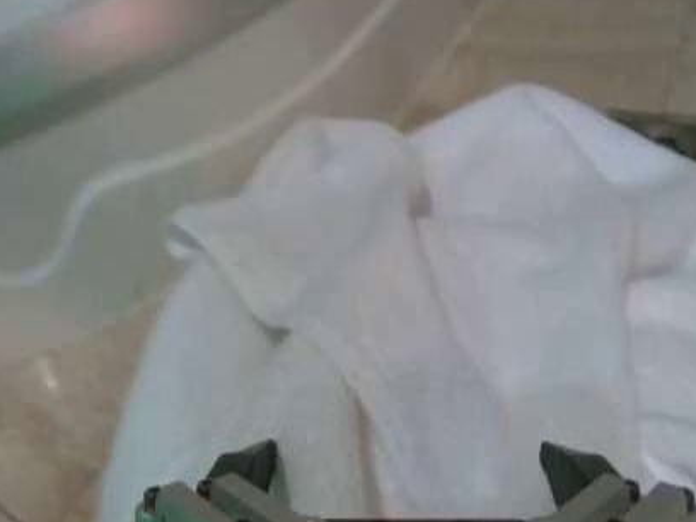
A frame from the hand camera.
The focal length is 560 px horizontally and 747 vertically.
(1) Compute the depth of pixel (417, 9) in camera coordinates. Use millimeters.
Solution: Pixel (417, 9) sits about 641 millimeters away.
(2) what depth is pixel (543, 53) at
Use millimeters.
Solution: 646 millimeters, roughly.
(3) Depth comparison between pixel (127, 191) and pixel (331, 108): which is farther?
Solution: The farther one is pixel (331, 108).
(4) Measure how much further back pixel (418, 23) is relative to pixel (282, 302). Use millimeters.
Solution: My estimate is 343 millimeters.
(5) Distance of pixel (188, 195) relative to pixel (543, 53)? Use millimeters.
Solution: Around 426 millimeters, point to point.
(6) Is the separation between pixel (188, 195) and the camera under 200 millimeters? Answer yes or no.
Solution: No.
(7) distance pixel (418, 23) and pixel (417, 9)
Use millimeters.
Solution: Approximately 11 millimeters.
